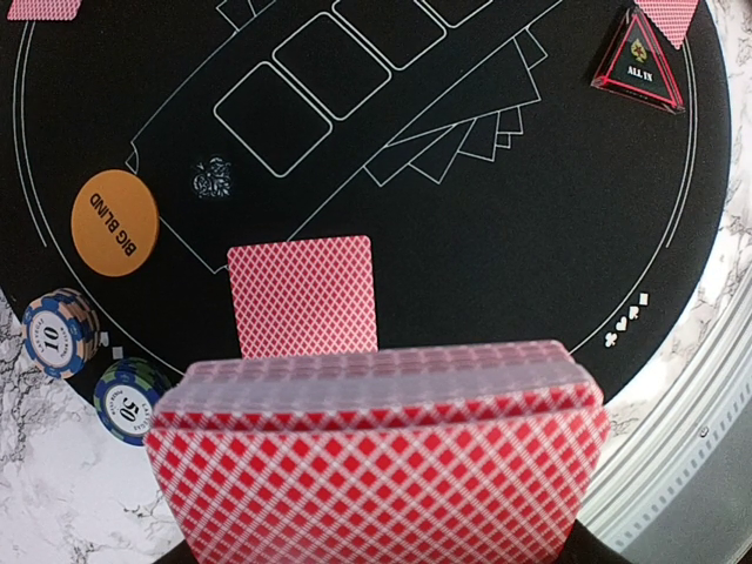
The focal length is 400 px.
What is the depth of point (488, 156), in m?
0.171
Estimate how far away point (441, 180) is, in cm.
17.1
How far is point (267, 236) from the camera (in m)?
0.165
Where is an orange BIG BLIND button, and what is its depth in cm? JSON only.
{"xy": [115, 216], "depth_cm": 14.9}
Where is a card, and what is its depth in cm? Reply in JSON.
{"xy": [303, 302], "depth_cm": 17.3}
